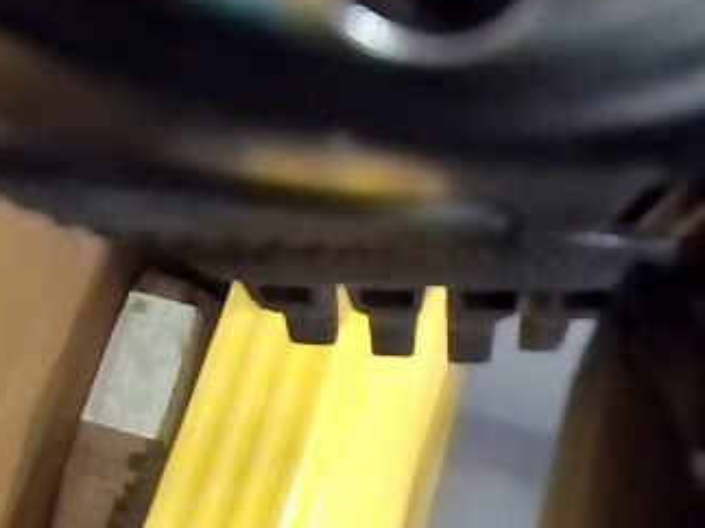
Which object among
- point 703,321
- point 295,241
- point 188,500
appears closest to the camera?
point 703,321

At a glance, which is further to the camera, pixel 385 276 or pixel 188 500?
pixel 188 500

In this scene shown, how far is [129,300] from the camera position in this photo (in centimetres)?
46.3

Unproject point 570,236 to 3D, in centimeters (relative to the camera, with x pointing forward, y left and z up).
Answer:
(5.9, -2.0, 0.3)

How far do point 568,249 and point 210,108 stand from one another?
0.113 feet

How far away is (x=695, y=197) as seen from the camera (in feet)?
0.171

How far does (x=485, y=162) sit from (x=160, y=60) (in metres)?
0.024

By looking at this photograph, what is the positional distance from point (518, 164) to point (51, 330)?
0.434 m

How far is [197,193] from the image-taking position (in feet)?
0.191

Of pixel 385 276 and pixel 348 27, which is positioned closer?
pixel 348 27

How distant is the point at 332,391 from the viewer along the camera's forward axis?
0.210 metres

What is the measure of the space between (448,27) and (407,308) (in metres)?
0.075

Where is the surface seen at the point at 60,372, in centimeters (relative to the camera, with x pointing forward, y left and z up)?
(42.3, 17.8, -6.8)

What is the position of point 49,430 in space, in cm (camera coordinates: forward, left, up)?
(41.3, 18.4, -10.3)

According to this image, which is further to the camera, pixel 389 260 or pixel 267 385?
pixel 267 385

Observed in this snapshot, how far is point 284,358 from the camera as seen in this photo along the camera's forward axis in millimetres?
206

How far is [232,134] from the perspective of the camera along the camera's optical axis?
0.174ft

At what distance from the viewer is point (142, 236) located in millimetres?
69

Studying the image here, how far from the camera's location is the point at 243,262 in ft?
0.271

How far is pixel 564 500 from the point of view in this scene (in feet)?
0.187

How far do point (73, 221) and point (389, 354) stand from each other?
3.35 inches

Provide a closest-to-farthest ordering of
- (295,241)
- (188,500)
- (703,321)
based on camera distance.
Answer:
(703,321)
(295,241)
(188,500)
